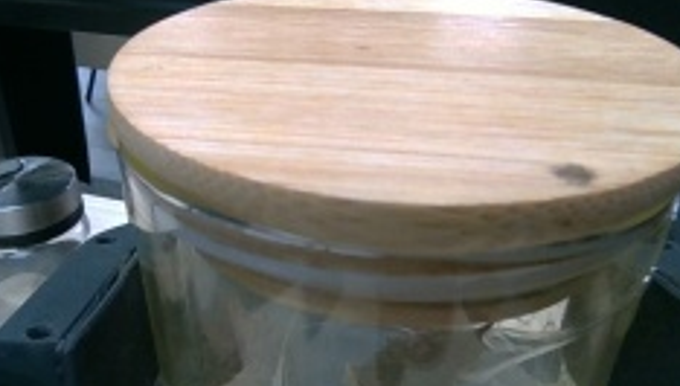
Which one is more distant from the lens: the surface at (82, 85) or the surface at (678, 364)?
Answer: The surface at (82, 85)
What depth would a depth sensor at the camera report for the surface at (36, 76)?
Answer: About 53.2 inches
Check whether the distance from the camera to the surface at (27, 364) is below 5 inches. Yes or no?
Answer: Yes
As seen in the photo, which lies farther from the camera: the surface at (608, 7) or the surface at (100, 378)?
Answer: The surface at (608, 7)
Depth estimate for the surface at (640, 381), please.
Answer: About 3.3 inches
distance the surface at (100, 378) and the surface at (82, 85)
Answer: About 103.3 inches
